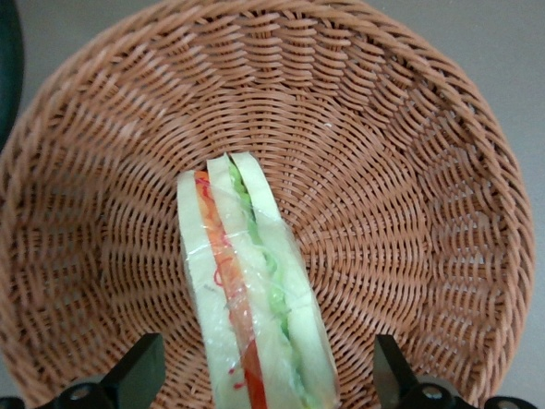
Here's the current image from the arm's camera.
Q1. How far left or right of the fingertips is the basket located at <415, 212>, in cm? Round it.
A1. right by 9 cm

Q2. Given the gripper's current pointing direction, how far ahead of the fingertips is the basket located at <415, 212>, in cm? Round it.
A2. 8 cm

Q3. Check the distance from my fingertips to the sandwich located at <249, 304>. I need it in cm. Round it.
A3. 3 cm

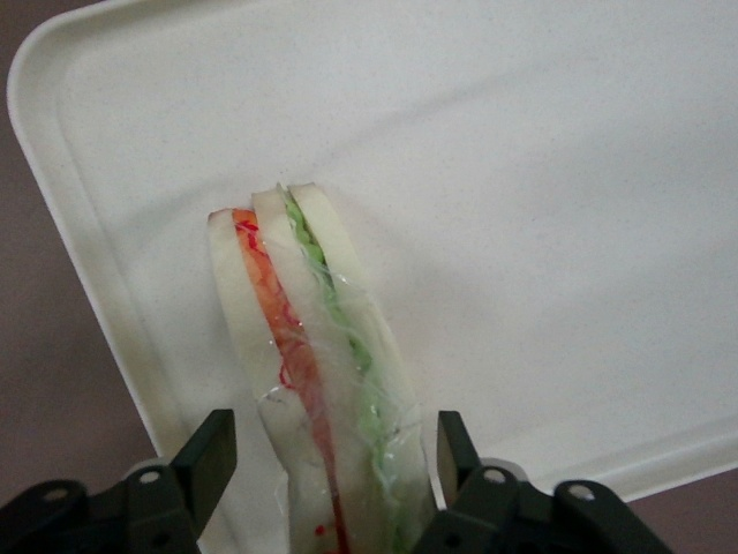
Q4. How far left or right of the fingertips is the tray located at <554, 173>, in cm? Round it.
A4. right by 9 cm

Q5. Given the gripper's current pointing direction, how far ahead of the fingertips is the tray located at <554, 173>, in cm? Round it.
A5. 5 cm

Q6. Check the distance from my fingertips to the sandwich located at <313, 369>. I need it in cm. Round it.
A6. 4 cm

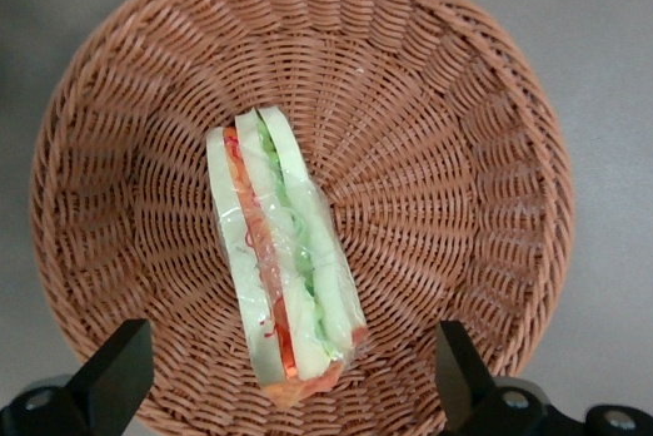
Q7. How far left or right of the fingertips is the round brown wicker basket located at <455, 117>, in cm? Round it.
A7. right by 9 cm

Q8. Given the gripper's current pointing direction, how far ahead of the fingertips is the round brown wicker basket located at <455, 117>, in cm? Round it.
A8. 14 cm

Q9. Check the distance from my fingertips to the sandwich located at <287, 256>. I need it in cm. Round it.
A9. 6 cm

